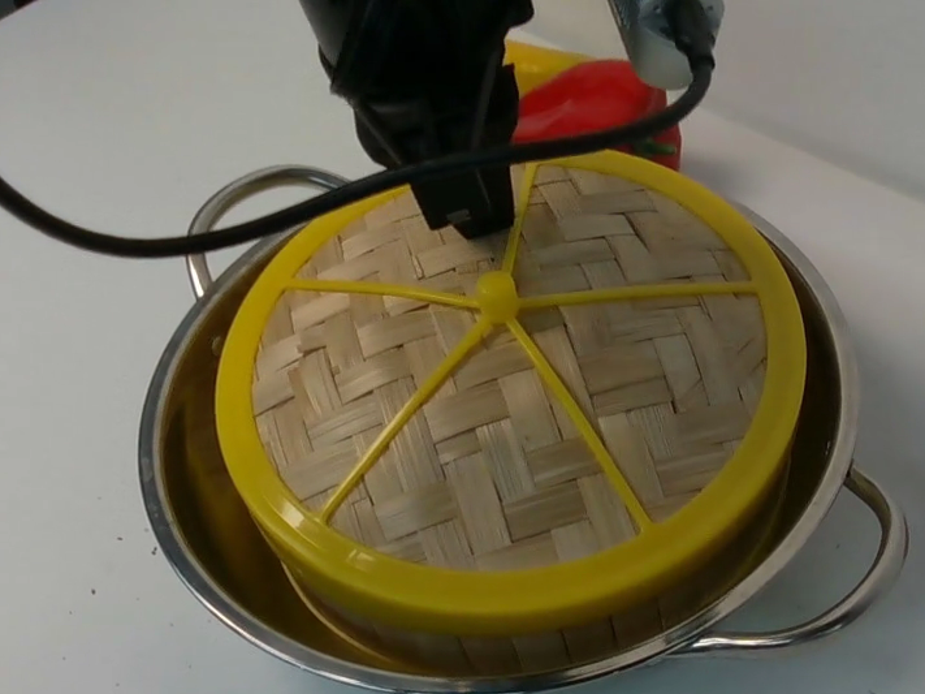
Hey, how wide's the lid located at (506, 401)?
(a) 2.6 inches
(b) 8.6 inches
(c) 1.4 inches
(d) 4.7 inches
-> (b)
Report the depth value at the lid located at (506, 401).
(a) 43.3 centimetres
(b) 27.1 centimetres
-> (a)
